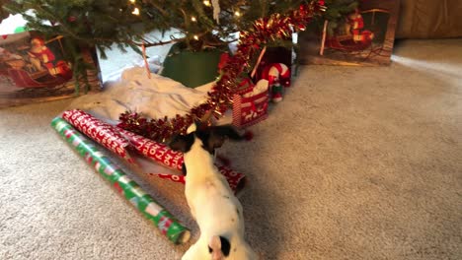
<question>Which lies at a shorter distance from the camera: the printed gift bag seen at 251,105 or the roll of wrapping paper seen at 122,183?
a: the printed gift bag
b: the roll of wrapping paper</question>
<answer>b</answer>
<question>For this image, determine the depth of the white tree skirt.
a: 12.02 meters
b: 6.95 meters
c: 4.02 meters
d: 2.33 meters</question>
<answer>d</answer>
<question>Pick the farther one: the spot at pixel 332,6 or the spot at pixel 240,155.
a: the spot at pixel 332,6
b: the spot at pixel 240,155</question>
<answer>a</answer>
